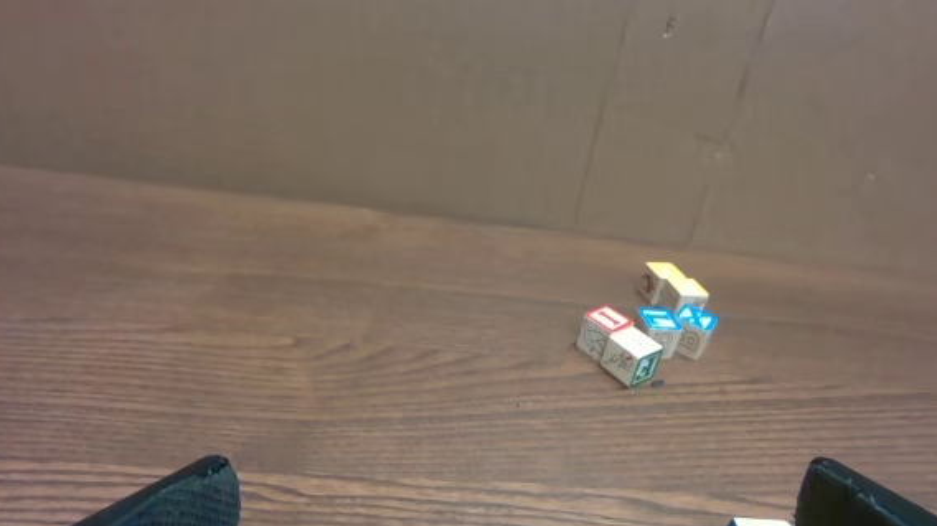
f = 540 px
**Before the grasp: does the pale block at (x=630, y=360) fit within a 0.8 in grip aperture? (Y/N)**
N

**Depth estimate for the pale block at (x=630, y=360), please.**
Seen from the camera, the pale block at (x=630, y=360) lies at a depth of 15.2 in.

